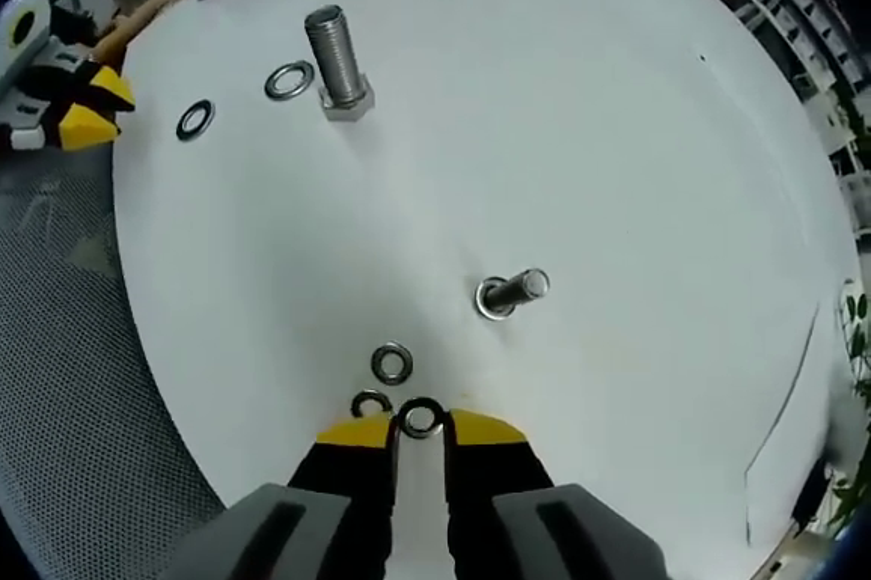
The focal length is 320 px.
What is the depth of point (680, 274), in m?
0.144
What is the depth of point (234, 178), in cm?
16.6
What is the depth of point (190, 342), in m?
0.150
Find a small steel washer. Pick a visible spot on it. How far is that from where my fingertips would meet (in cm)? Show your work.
Where the fingertips would meet: at (434, 401), depth ≈ 12.8 cm
Small steel washer: at (394, 350), depth ≈ 14.5 cm
Ahead = object depth − fingertip depth = 14.5 − 12.8 = 1.7 cm
Right of the fingertips ≈ -1.8 cm
Down from the fingertips ≈ -1.9 cm
Distance = √(ahead² + right² + down²) = √(1.7² + (-1.8)² + (-1.9)²) = 3.1 cm
